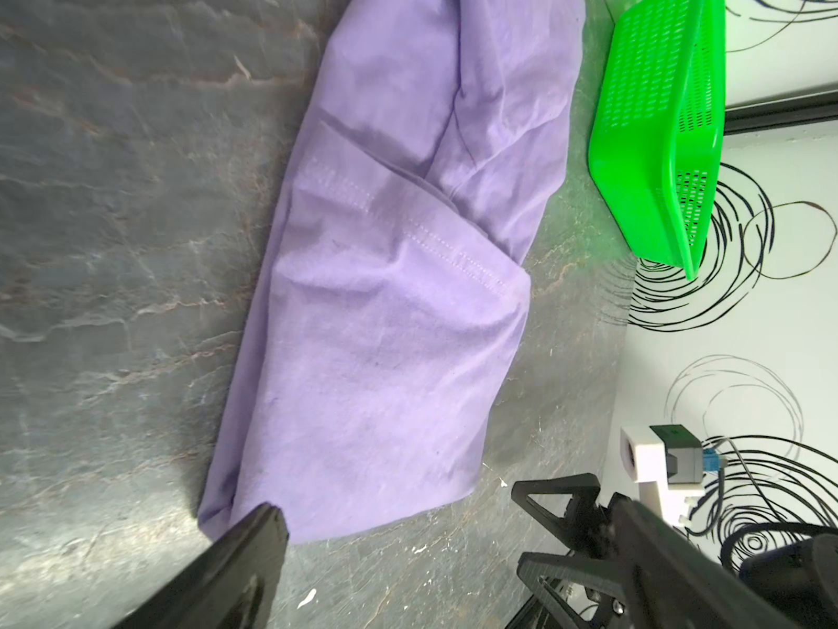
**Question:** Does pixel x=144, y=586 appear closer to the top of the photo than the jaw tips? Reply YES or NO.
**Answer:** NO.

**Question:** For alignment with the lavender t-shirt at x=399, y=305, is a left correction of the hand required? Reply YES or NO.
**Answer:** YES.

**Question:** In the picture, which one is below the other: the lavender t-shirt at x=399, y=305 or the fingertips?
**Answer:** The fingertips.

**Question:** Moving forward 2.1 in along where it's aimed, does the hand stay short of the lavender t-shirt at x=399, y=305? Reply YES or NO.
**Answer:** YES.

